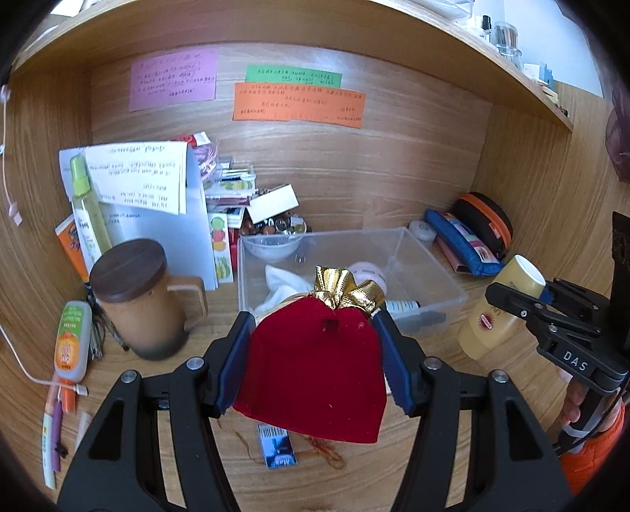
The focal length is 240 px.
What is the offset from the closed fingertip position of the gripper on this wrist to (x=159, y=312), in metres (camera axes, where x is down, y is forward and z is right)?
(0.020, 0.062, -0.149)

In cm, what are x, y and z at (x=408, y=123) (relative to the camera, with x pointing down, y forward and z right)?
(-24.2, 37.4, 17.1)

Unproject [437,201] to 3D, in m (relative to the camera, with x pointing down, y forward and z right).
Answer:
(-0.121, 0.494, 0.280)

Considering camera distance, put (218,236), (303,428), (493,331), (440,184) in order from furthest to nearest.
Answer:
(440,184), (218,236), (493,331), (303,428)

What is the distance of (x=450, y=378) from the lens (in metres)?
0.062

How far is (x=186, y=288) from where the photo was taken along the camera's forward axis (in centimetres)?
20.8

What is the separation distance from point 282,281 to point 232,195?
12.3 centimetres

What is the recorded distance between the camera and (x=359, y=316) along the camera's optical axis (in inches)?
4.28

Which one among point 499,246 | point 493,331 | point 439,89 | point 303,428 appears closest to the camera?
point 303,428

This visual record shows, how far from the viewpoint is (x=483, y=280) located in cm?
40.6

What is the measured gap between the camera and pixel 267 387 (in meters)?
0.093

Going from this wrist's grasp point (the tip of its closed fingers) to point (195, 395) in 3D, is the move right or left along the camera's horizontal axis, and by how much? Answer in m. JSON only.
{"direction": "left", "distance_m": 0.035}

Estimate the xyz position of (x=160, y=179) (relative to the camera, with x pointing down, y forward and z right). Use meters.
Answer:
(-0.072, 0.186, -0.146)

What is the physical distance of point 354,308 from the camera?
0.367 ft

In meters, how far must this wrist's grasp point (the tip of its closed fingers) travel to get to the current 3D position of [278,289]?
0.152

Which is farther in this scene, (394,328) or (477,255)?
(477,255)

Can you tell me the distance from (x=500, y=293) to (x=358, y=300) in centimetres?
12.5

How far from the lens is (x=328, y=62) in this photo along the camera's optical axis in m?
0.284

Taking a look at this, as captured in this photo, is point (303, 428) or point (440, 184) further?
point (440, 184)

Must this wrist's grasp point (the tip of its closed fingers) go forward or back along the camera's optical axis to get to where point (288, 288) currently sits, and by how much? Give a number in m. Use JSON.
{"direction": "forward", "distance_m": 0.146}

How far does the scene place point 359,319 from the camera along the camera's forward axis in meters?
0.108

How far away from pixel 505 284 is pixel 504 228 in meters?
0.299

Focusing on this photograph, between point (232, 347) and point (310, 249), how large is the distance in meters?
0.270

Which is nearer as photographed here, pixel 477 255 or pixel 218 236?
pixel 218 236

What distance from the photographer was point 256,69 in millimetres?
272

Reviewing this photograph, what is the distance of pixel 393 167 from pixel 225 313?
38.5 centimetres
